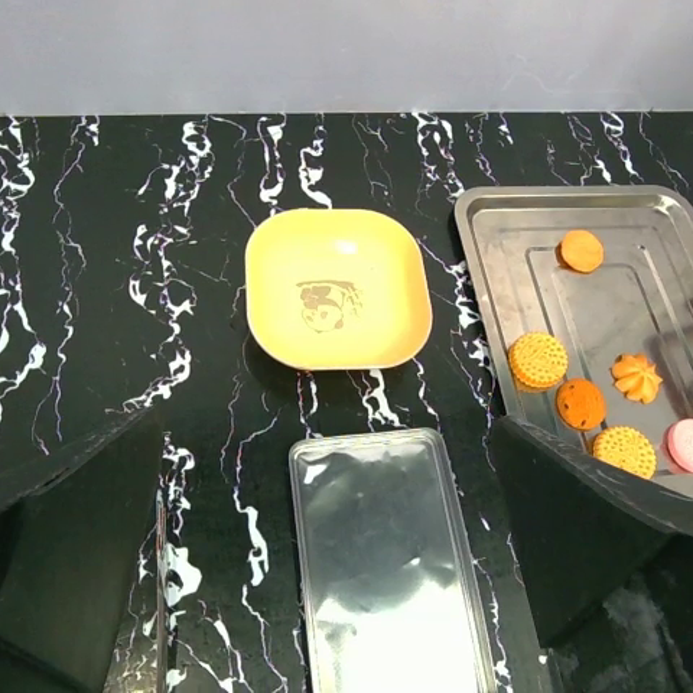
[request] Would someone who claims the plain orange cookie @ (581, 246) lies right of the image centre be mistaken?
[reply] no
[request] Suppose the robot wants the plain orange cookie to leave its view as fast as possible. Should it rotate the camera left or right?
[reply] left
